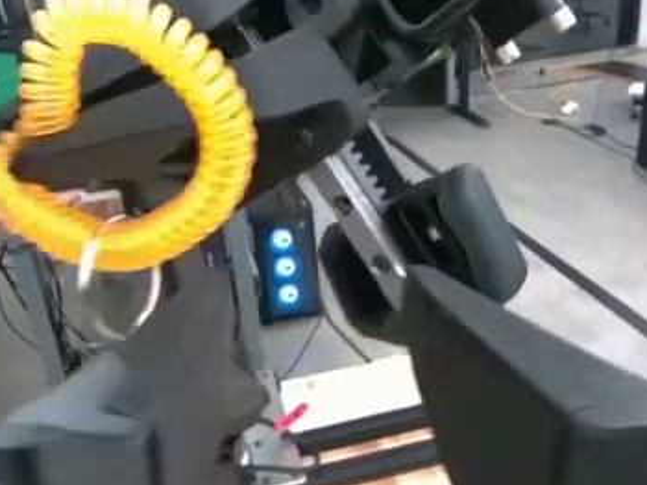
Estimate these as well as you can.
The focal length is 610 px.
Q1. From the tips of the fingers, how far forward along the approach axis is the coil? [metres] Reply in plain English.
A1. Along where the gripper points, the separation between its tips and the coil is 0.008 meters.

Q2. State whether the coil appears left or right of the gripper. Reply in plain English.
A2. To line up with the coil, the gripper must shift left.

